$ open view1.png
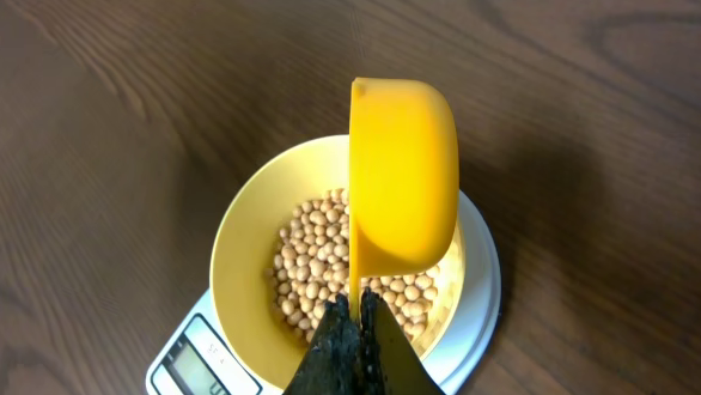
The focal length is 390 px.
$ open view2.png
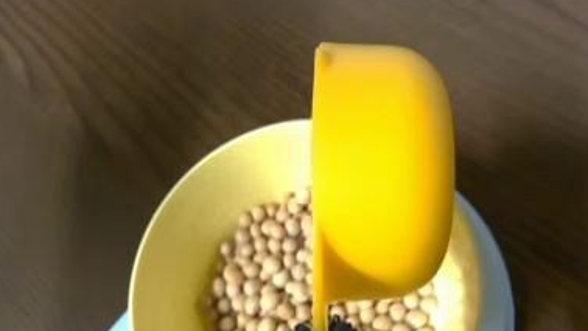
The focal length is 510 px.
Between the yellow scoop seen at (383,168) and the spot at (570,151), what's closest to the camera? yellow scoop seen at (383,168)
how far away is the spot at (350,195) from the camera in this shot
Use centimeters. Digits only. 9.3
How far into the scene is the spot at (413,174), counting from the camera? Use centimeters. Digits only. 9.4
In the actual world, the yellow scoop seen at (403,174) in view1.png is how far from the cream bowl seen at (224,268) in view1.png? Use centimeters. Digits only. 12.6
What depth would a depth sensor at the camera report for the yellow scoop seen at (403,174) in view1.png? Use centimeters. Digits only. 10.0
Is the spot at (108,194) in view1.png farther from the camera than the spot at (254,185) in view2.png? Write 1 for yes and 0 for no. 1
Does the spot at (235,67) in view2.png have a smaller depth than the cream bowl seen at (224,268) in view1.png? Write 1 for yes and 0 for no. 0
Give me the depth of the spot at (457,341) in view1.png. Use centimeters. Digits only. 18.9
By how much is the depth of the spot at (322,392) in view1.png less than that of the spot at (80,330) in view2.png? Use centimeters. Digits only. 21.1
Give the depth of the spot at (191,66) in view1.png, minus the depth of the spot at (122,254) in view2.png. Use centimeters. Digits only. 9.6
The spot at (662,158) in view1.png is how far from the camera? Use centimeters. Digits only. 22.9
